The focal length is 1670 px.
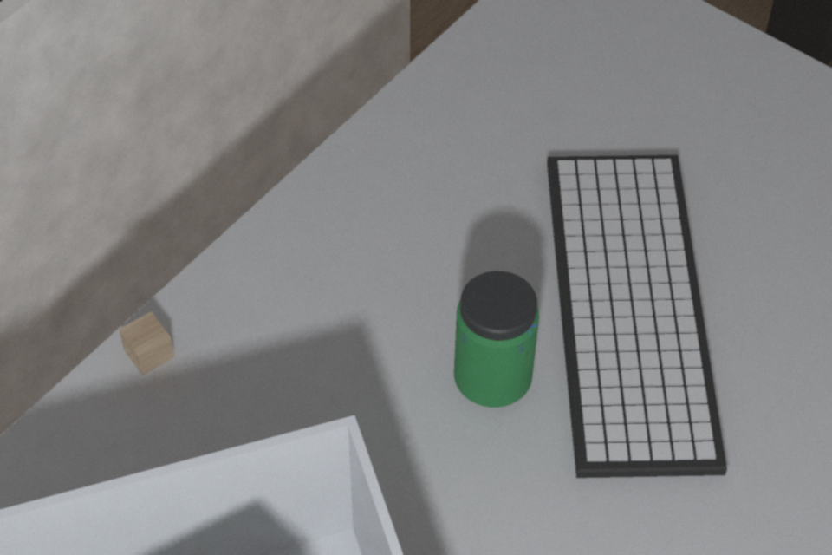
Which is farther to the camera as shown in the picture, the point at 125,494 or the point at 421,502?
the point at 421,502

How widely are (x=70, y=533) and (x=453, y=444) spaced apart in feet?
1.170

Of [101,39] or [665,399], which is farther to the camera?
[101,39]

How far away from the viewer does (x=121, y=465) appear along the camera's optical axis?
1.458m

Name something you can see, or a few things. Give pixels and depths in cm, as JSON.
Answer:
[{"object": "cube", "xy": [146, 342], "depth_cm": 149.4}]

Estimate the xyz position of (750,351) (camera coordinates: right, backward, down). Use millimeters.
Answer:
(307, -1534, 68)

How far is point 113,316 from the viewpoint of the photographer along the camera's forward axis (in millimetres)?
1978

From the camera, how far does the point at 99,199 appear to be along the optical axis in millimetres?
1823

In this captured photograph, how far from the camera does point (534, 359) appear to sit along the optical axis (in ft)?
4.842

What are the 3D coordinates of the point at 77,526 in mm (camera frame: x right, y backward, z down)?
(-258, -1278, 190)

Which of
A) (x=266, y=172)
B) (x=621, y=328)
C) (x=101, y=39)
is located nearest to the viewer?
(x=621, y=328)

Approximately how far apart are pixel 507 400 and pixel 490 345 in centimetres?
8.8

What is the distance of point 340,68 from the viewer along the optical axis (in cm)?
211.3

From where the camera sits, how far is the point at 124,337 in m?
1.500

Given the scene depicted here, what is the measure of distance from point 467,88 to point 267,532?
1.843 feet

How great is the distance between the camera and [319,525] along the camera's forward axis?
1.396 metres

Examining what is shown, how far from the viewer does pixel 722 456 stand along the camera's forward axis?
145.1 cm
